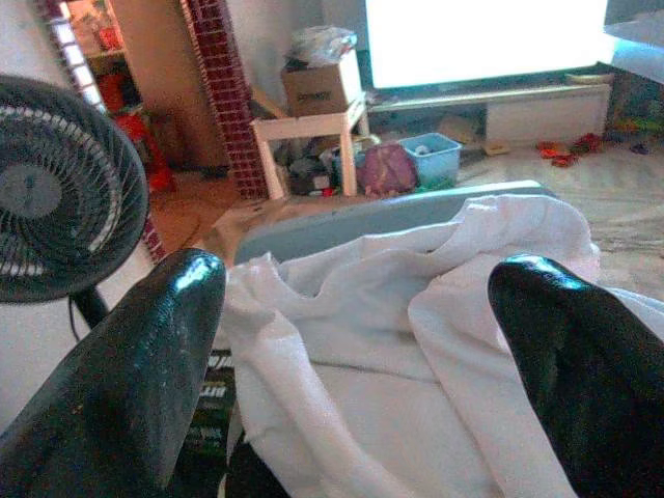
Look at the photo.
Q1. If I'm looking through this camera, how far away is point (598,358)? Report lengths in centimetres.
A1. It's roughly 6.5 cm from the lens.

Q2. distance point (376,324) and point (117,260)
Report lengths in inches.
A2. Around 15.6 in.

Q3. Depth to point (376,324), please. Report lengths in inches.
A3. 12.1 in, roughly.

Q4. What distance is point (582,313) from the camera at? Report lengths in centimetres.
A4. 7.0 cm from the camera.

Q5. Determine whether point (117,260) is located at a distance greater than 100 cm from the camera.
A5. nope

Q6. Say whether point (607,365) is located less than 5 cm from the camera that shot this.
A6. nope

